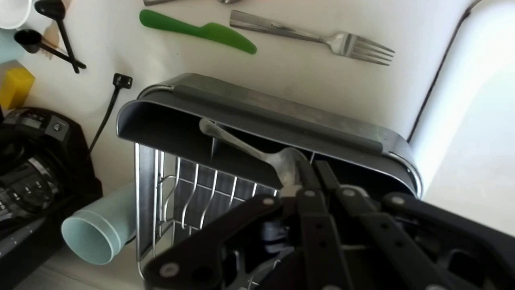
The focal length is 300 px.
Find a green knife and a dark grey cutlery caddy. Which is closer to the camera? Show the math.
Green knife: at (201, 32), depth: about 40.1 cm
Dark grey cutlery caddy: at (341, 151), depth: about 26.2 cm
Compare the depths: 26.2 < 40.1
Closer: dark grey cutlery caddy
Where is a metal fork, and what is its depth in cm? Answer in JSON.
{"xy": [345, 44], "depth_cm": 35.6}
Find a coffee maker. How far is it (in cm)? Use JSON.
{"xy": [68, 136], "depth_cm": 52.2}
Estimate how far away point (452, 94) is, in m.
0.34
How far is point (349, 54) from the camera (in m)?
0.36
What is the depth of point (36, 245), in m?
0.48
